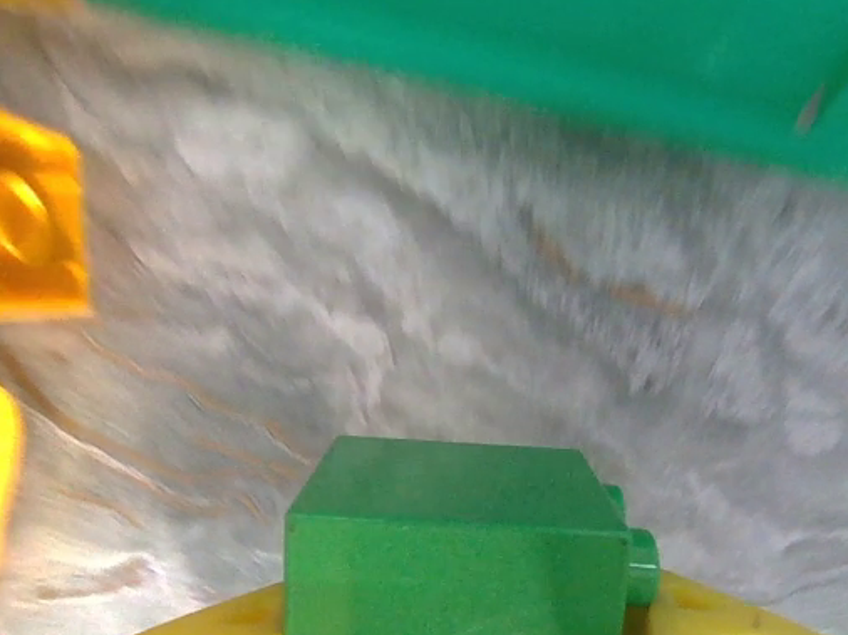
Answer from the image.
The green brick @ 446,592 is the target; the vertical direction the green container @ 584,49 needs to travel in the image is down.
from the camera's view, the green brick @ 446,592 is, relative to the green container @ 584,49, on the left.
